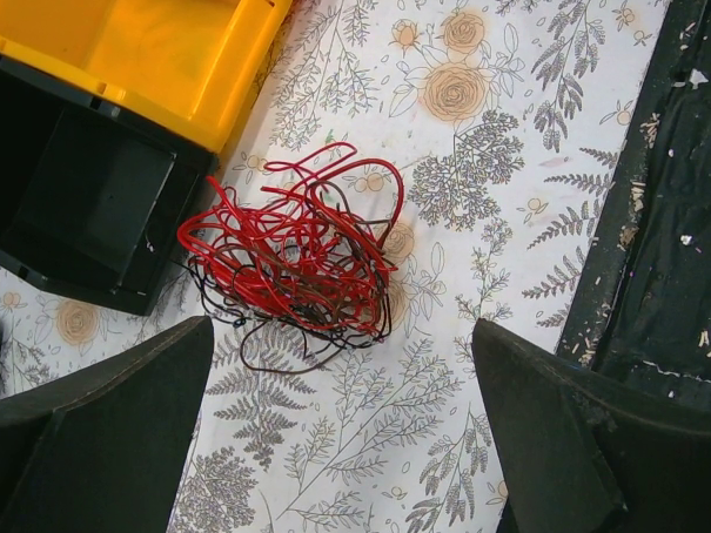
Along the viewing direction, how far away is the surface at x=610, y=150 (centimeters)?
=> 28.0 cm
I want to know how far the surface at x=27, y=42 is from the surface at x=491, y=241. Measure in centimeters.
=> 35.3 cm
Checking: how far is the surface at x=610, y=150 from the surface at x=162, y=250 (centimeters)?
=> 29.0 cm
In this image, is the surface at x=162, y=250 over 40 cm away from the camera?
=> no
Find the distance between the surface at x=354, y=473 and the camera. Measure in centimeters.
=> 29.5 cm
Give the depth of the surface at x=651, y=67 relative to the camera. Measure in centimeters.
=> 28.4 cm
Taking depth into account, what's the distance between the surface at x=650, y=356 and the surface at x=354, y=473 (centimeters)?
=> 19.3 cm
